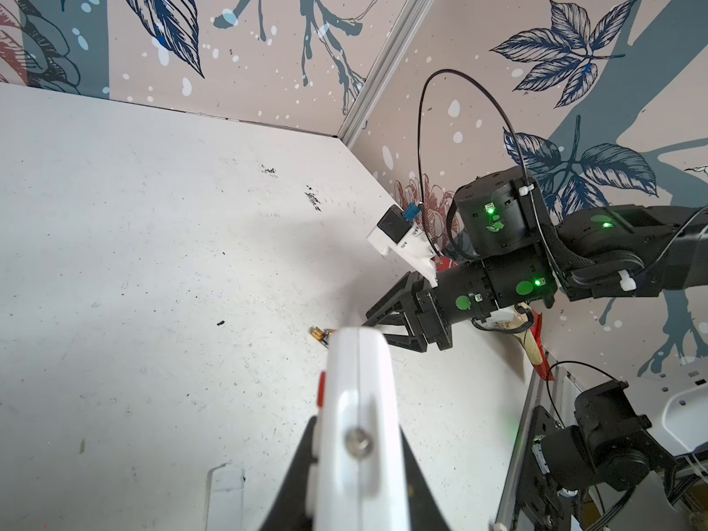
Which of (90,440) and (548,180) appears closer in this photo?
(90,440)

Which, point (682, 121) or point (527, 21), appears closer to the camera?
point (682, 121)

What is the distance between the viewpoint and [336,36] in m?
0.645

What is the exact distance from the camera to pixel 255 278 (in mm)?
368

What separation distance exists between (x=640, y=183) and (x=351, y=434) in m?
0.713

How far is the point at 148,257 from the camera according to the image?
30.8 cm

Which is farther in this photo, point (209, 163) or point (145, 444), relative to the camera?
point (209, 163)

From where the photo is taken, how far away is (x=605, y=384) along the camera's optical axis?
38.6 centimetres

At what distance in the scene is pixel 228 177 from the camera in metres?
0.461

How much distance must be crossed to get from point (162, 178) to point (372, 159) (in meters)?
0.592

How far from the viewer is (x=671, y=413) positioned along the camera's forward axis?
32.0 centimetres

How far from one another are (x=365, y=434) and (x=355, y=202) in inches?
23.73

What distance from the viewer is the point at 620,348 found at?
1.989ft

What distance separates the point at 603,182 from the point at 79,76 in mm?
877

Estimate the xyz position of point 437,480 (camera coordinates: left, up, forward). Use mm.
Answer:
(-91, -220, 332)

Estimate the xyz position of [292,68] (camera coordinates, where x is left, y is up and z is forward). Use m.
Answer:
(0.133, 0.396, 0.632)

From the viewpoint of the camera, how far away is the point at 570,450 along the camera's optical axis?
15.47 inches

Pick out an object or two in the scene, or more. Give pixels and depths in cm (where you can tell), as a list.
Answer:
- remote control (358, 404)
- batteries (318, 334): 36.0 cm
